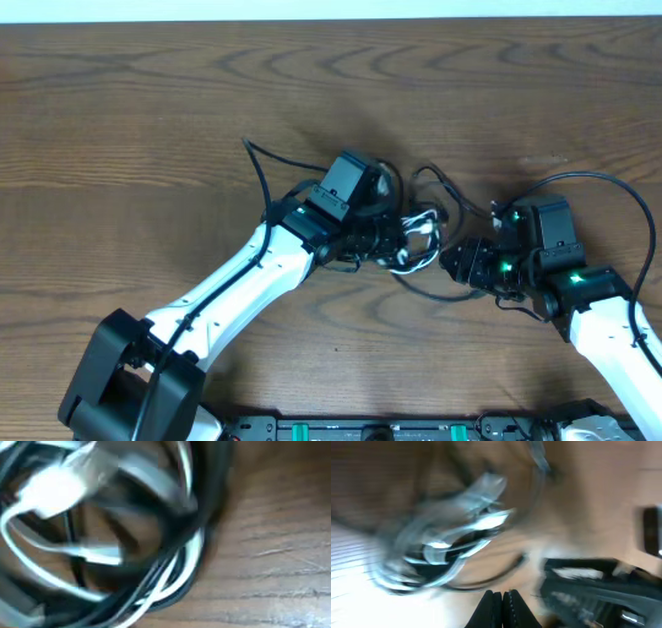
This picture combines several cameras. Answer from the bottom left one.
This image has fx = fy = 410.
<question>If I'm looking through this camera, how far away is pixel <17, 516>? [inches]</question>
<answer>approximately 7.7 inches</answer>
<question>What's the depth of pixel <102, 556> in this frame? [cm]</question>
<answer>approximately 19.3 centimeters</answer>
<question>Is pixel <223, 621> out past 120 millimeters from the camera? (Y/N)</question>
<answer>Y</answer>
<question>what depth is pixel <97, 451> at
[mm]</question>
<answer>approximately 164 millimeters</answer>
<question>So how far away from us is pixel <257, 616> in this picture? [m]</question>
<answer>approximately 0.164 meters</answer>
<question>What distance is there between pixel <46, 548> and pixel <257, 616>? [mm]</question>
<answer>approximately 107 millimeters</answer>
